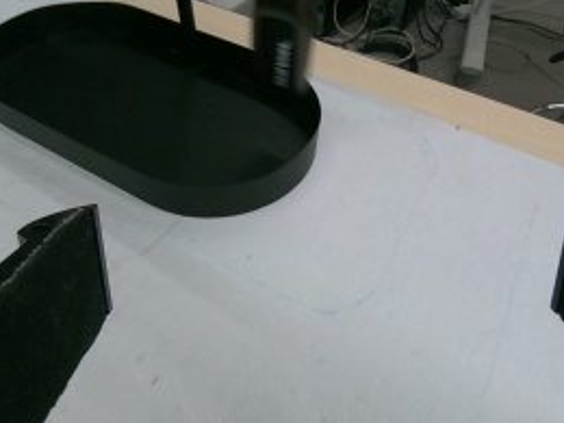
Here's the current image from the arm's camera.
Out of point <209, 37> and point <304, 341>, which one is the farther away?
That would be point <209, 37>.
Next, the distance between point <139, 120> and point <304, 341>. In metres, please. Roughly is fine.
approx 0.22 m
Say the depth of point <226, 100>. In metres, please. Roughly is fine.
About 0.38 m.
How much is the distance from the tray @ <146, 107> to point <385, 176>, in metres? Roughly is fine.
Best guess: 0.19 m.
